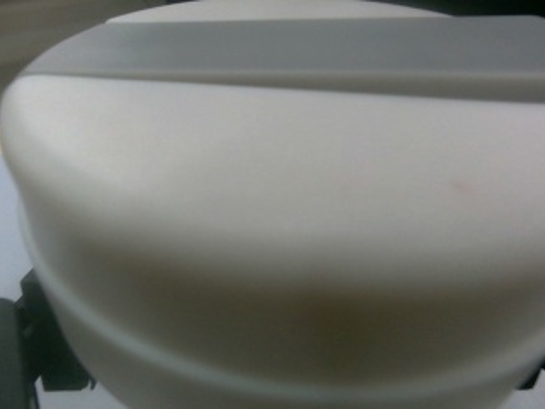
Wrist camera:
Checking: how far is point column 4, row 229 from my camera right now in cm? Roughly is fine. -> The depth is 18 cm.
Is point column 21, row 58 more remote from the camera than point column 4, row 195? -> yes
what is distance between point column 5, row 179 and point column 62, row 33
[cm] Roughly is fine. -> Roughly 123 cm.
